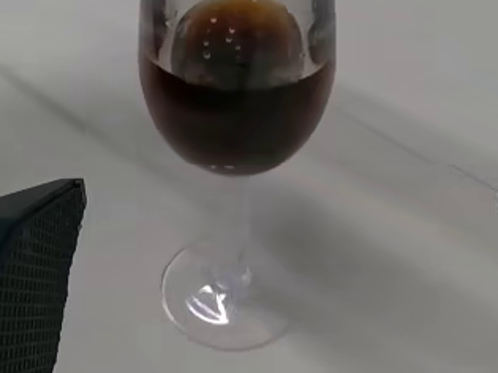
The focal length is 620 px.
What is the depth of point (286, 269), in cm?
31.5
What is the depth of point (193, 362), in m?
0.28
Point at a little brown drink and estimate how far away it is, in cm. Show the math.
Position in the image: (239, 100)
Edges: (179, 22), (294, 150)
Apparent size = √((294 − 179)² + (150 − 22)²) = 172 px
True size ≈ 6.1 cm
Depth = focal length × true size ÷ apparent size = 620 × 6.1 ÷ 172 = 22.0 cm
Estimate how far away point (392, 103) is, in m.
0.43
